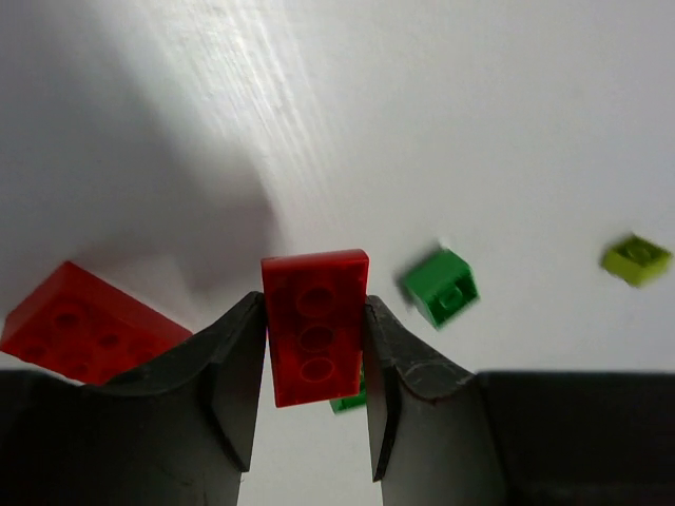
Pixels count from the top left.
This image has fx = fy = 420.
In this photo, does the surface at (119, 200) lie less than 9.8 cm from the point the shot was taken from? (yes/no)
Answer: No
Please determine whether the surface at (671, 197) is closer to the camera than the red lego located at (313, 329). (yes/no)
Answer: No
For this image, is the camera closer to the surface at (239, 272) or not, when compared with the surface at (650, 344)? (yes/no)
Answer: Yes
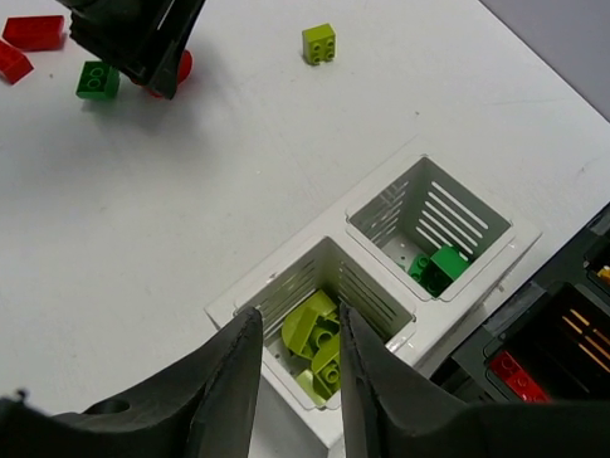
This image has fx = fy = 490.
In this photo, does the lone lime-yellow lego located at (320, 43) lie less than 29 cm from the point the shot was taken from? (yes/no)
Answer: No
Please determine whether the surface at (200, 64) is closer to the camera than the white container located at (389, 185). (yes/no)
Answer: No
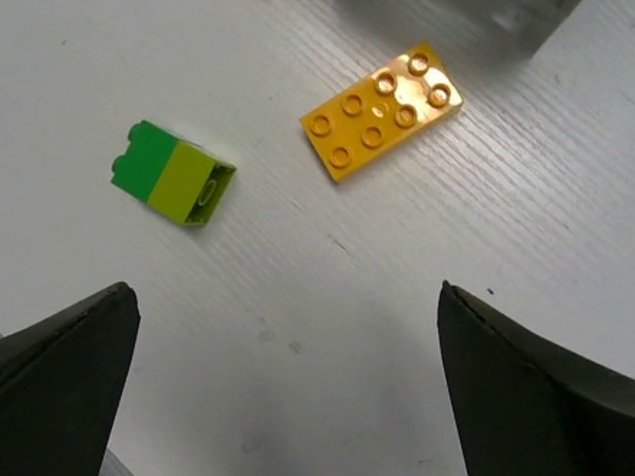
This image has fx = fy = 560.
In this photo, does the surface at (440, 460) lie less than 10 cm from the point the shot was taken from? (yes/no)
Answer: No
Please determine whether the orange flat brick located at (379, 111) is closer to the camera than the surface at (135, 91). (yes/no)
Answer: Yes
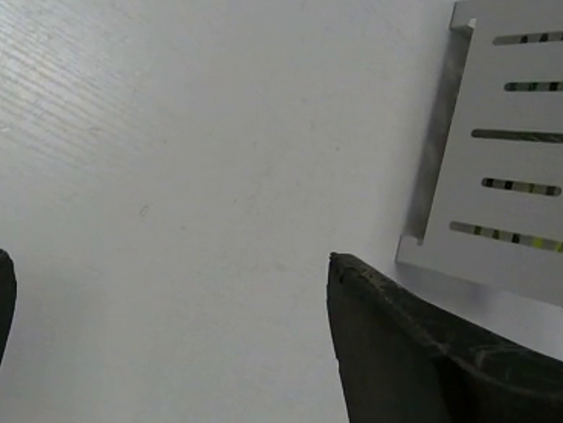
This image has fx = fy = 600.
In this photo, does the bench located at (170, 130) lie less than 60 cm from the point the shot was taken from? (yes/no)
Answer: Yes
Please determine whether the surface at (456, 92) is closer to the camera than the surface at (107, 63). (yes/no)
Answer: No
